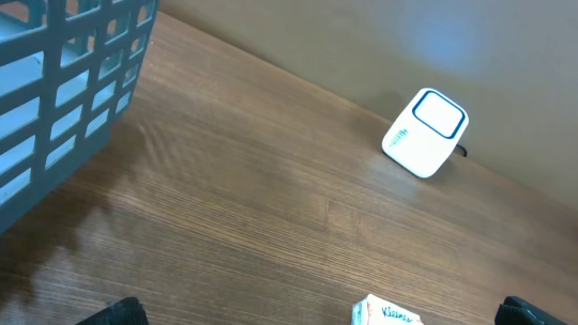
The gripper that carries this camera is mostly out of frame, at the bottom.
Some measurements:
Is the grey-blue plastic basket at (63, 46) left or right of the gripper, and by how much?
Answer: left: 11.4 cm
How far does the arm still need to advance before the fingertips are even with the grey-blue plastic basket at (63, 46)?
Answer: 9.2 cm
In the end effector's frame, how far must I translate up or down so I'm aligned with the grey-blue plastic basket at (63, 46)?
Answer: up: 6.4 cm
